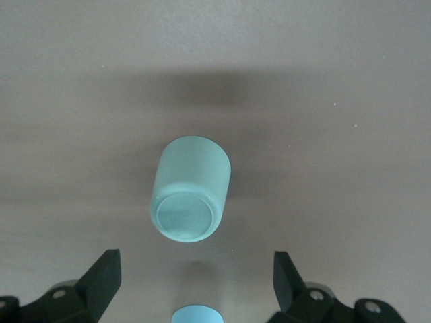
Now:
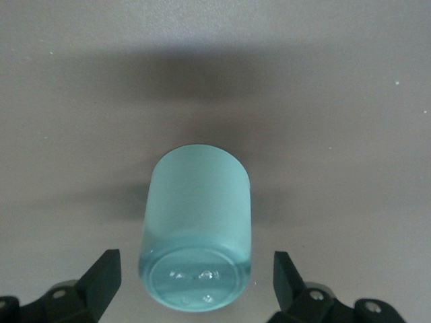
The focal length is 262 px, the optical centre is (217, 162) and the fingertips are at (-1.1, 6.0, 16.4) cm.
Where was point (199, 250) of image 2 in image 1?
[190, 195]
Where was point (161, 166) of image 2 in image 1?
[168, 149]
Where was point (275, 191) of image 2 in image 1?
[250, 176]
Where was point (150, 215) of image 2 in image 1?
[158, 176]
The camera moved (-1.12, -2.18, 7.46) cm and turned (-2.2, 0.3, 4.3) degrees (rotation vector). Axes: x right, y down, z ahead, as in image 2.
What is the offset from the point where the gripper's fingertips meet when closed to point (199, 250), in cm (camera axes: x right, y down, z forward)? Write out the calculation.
In image 1: (190, 195)
Lens distortion: small
With the camera's turn undone = (190, 195) rotated by (2.2, -0.3, -4.3) degrees = (191, 187)
Shift in y = 187 - 250 = -63 px
Pixels from centre = 187 - 162 = 25 px
Depth = (focal length × move down - pixels from centre × move ahead) / shift = (262 × (-2.18) - 25 × 7.46) / (-63) = (-571.16 - 186.5) / (-63) = -757.66 / (-63) = 12.0 cm
Right of the camera = (x - centre x) × depth / focal length = (199 - 217) × 12.0 / 262 = -0.8 cm
Down from the camera = (y - centre y) × depth / focal length = (250 - 162) × 12.0 / 262 = 4.0 cm
Offset = (right, down, depth) - fingertips = (-0.8, 4.0, 12.0) - (-1.1, 6.0, 16.4) = (0.3, -2.0, -4.4) cm
Is that point where the fingertips would close? no
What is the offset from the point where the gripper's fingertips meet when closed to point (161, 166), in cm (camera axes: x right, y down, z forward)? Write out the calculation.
In image 1: (168, 149)
Lens distortion: small
With the camera's turn undone = (168, 149) rotated by (2.2, -0.3, -4.3) degrees = (165, 143)
Shift in y = 143 - 166 = -23 px
Pixels from centre = 143 - 162 = -19 px
Depth = (focal length × move down - pixels from centre × move ahead) / shift = (262 × (-2.18) - (-19) × 7.46) / (-23) = (-571.16 - (-141.74)) / (-23) = -429.42 / (-23) = 18.7 cm
Right of the camera = (x - centre x) × depth / focal length = (161 - 217) × 18.7 / 262 = -4.0 cm
Down from the camera = (y - centre y) × depth / focal length = (166 - 162) × 18.7 / 262 = 0.3 cm
Offset = (right, down, depth) - fingertips = (-4.0, 0.3, 18.7) - (-1.1, 6.0, 16.4) = (-2.9, -5.7, 2.3) cm
Is that point where the fingertips would close? no
